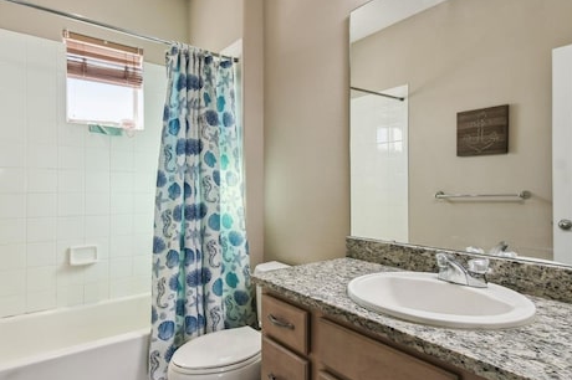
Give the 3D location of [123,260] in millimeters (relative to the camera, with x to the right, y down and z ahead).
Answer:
(-1174, 508, 2425)

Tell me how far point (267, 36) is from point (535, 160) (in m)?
1.63

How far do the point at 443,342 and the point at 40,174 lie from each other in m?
2.38

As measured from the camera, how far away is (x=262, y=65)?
217 centimetres

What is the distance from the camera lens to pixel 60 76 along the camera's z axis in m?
2.19

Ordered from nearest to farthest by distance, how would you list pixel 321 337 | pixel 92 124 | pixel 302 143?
pixel 321 337
pixel 302 143
pixel 92 124

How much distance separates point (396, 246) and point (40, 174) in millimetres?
2154

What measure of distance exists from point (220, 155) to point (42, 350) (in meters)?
1.62

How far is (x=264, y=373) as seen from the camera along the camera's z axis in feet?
4.00

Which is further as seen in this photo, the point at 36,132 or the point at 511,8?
the point at 36,132

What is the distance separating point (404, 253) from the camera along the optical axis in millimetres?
1374

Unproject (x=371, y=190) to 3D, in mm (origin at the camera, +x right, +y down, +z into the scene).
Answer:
(382, 3, 1551)

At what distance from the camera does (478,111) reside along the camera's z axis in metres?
1.21

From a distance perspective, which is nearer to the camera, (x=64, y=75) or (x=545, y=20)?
(x=545, y=20)

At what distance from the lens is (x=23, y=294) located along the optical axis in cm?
205

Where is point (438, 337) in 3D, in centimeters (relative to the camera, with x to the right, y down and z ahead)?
(32, 32, 74)

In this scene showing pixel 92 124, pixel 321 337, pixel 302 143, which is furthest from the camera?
pixel 92 124

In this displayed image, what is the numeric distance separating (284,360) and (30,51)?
2355 millimetres

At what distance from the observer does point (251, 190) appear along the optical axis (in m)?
2.14

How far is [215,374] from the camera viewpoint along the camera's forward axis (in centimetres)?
144

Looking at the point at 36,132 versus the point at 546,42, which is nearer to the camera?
the point at 546,42

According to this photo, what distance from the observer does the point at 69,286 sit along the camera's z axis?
7.23ft

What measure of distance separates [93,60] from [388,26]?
6.44 feet
